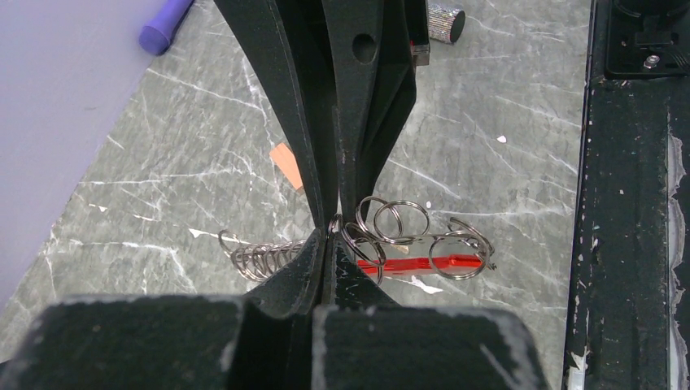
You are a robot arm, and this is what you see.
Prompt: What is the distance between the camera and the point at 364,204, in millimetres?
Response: 150

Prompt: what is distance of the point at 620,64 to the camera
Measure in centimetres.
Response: 35.8

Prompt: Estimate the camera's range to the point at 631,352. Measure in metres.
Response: 0.267

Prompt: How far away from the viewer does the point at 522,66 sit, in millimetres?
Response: 405

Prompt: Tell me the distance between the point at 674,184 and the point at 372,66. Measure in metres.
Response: 0.334

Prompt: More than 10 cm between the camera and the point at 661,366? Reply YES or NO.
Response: YES

